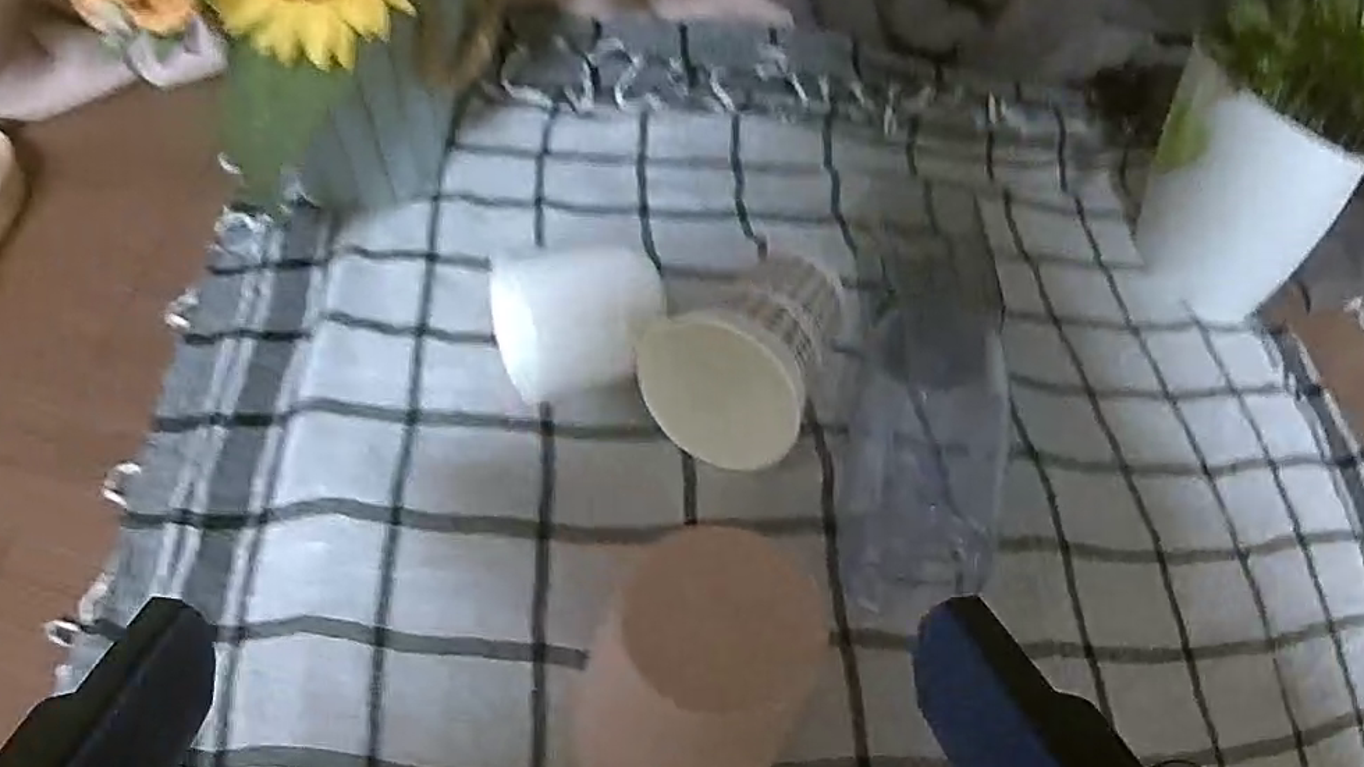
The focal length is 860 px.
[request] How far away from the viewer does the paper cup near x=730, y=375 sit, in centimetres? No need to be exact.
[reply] About 34 centimetres.
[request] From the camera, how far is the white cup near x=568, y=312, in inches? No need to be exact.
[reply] About 14 inches.
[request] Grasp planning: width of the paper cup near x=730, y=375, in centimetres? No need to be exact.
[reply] About 6 centimetres.
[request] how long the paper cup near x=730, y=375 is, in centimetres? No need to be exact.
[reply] About 9 centimetres.
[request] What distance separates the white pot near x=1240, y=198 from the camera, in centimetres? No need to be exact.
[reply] About 38 centimetres.
